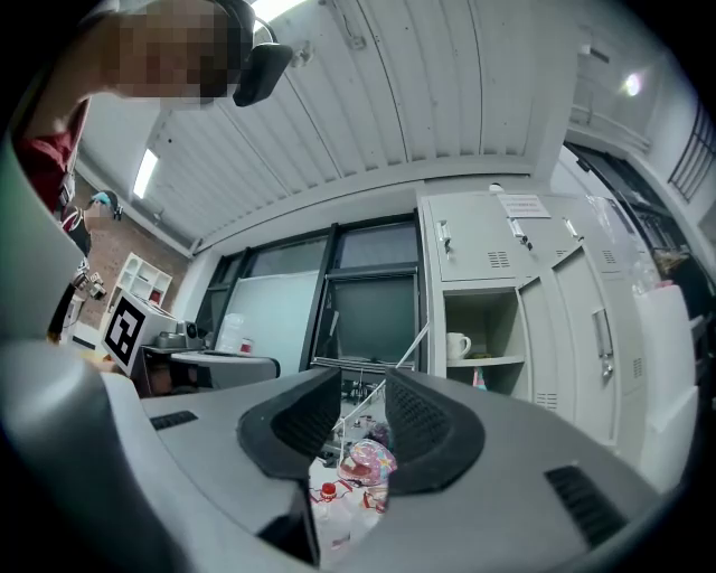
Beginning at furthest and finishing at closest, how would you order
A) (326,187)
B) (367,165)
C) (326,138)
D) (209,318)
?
(209,318) > (326,187) > (367,165) > (326,138)

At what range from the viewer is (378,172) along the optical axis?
5.216ft

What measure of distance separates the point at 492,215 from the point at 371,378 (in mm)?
1182

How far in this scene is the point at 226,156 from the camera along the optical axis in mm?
1402

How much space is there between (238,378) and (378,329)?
1.358 m

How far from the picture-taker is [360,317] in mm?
1513

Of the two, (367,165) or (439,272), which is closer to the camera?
(439,272)

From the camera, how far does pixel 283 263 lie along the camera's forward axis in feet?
7.290

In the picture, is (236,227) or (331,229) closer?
(331,229)

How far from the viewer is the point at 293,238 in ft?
7.520

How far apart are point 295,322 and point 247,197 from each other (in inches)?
77.66

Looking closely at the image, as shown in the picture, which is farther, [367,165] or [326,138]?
[367,165]

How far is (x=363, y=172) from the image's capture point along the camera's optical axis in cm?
166.3

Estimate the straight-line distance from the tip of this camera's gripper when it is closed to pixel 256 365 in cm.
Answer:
10.0

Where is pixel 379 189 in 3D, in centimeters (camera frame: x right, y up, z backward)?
(20.9, 96.3, -157.0)

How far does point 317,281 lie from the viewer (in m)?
1.645

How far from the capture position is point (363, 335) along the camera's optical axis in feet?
4.792

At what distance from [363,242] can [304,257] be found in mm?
778

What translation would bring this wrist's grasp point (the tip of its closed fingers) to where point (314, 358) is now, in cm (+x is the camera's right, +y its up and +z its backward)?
(-36.2, -56.5, -120.6)

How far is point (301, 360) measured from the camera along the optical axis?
130.6cm

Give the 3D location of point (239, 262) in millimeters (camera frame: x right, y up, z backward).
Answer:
(-2027, 377, -2504)

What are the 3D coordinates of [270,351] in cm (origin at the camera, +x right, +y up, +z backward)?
(-92.5, -70.1, -156.4)

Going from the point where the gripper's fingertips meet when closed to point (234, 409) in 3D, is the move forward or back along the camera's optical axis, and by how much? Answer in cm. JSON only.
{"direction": "back", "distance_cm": 6.6}

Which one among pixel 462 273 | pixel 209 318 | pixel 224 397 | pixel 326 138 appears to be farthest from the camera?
pixel 209 318

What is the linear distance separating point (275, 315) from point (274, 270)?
0.763m

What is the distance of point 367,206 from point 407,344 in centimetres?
141.9

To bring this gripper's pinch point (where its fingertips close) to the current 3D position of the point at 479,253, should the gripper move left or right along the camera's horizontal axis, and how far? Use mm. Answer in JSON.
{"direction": "right", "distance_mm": 427}
